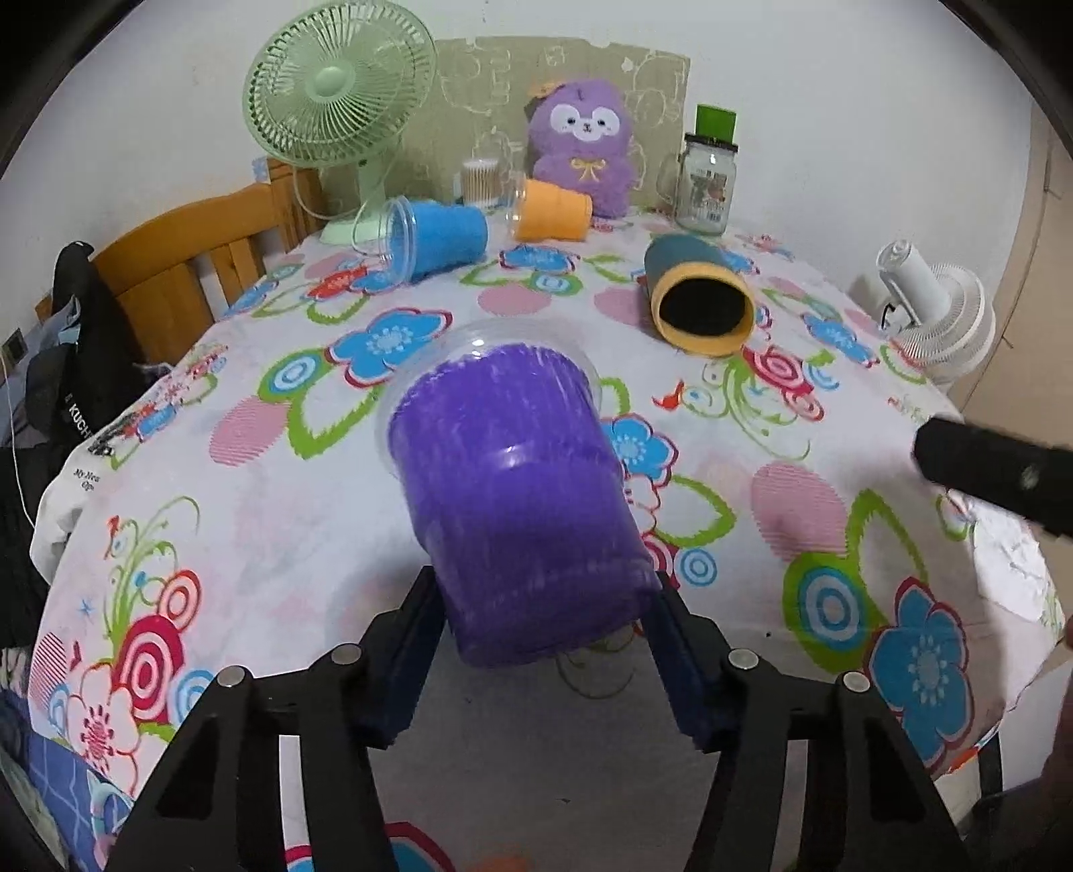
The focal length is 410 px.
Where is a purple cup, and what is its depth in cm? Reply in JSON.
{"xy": [517, 504], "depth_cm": 9.1}
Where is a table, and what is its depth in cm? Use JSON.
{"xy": [336, 510], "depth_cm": 15.9}
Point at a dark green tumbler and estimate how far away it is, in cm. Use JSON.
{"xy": [698, 302], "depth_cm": 26.6}
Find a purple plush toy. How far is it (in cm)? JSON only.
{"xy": [584, 145], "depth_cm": 40.4}
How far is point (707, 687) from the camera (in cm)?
6.8
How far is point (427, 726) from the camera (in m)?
0.105
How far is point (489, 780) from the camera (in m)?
0.095
